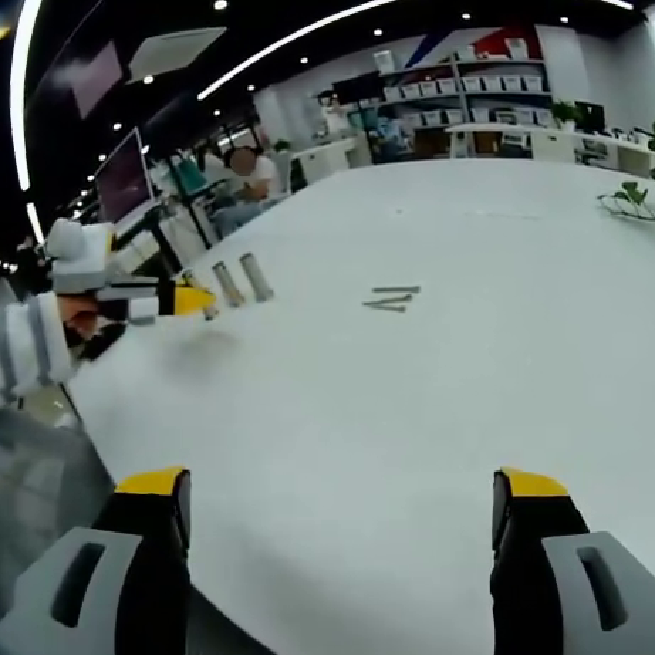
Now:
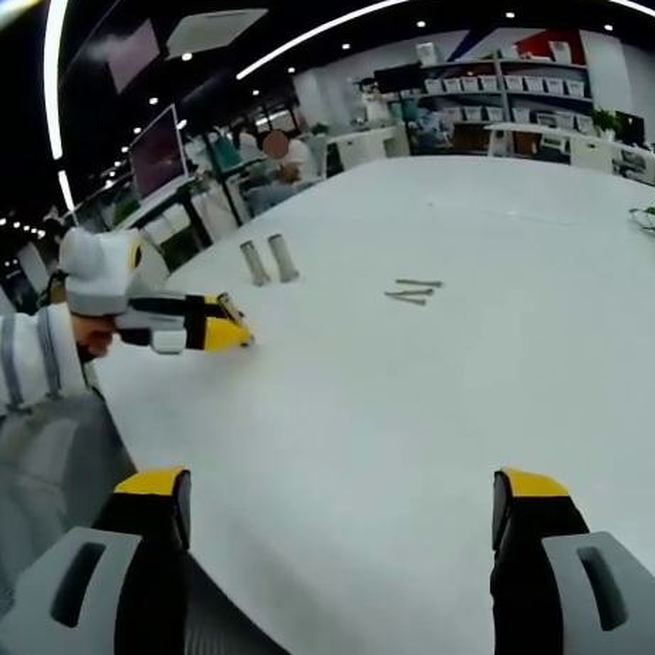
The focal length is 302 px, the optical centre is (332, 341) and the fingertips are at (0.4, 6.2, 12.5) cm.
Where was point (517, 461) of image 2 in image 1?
[514, 461]
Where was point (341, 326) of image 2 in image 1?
[322, 339]
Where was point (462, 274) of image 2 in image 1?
[438, 276]
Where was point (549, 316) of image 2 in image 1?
[529, 309]
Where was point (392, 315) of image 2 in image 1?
[372, 324]
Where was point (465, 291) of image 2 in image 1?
[442, 294]
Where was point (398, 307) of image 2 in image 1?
[377, 316]
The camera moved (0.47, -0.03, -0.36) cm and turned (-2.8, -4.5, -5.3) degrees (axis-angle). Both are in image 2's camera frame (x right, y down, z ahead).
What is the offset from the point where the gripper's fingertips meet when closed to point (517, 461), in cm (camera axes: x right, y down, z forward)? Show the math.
In image 1: (514, 461)
Lens distortion: too large to triangulate
Depth: about 14.8 cm
Right of the camera: about 11.3 cm
Down from the camera: about 7.3 cm
Offset = (right, down, depth) - fingertips = (11.3, 7.3, 14.8) - (0.4, 6.2, 12.5) = (10.9, 1.1, 2.3) cm
Is that point where the fingertips would close? no
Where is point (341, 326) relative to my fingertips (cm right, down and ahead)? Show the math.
In image 1: (322, 339)
Lens distortion: small
Without the rotation = (322, 339) rotated by (2.8, 4.5, 5.3) degrees = (347, 324)
Disparity in x = 347 - 341 = 6 px, too small to triangulate
Depth: about 29.5 cm
Right of the camera = (x - centre x) * depth / focal length = (341 - 332) * 29.5 / 302 = 0.9 cm
Down from the camera = (y - centre y) * depth / focal length = (326 - 341) * 29.5 / 302 = -1.5 cm
Offset = (right, down, depth) - fingertips = (0.9, -1.5, 29.5) - (0.4, 6.2, 12.5) = (0.5, -7.7, 17.0) cm
Is that point where the fingertips would close? no
